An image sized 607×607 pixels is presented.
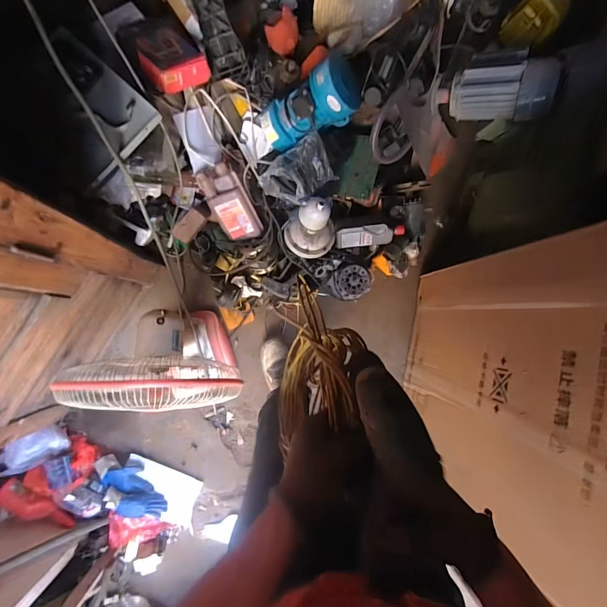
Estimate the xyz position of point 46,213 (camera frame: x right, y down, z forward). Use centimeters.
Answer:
(-44.5, -15.7, 60.2)

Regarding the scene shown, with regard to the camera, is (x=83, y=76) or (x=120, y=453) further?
(x=120, y=453)

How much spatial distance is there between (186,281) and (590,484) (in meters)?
1.211

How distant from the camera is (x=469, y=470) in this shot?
76.4 cm

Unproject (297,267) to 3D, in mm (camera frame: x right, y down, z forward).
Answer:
(-20, -132, 1265)

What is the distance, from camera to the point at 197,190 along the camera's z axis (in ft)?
3.781

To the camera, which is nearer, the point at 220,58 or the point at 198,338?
the point at 220,58

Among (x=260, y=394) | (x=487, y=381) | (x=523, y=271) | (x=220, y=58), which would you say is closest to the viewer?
(x=523, y=271)

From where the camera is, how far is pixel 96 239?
77.8 centimetres

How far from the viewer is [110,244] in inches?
33.02

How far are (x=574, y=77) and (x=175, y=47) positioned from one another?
1171 mm

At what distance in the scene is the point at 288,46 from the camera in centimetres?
107.9

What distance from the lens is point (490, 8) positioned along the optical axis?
46.81 inches

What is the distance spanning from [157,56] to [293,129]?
405mm

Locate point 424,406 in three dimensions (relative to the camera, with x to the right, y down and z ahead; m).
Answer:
(0.388, 0.332, 1.117)

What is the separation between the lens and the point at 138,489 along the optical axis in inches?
48.87

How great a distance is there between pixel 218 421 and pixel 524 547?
975mm

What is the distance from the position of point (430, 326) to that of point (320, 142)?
691 mm

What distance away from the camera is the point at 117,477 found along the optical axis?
1.211 metres

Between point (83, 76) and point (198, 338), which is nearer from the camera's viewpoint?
point (83, 76)

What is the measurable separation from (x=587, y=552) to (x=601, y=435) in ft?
0.576

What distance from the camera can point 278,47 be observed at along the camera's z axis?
1064 mm

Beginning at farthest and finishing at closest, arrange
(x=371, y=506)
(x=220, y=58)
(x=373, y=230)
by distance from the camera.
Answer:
(x=373, y=230) > (x=220, y=58) > (x=371, y=506)
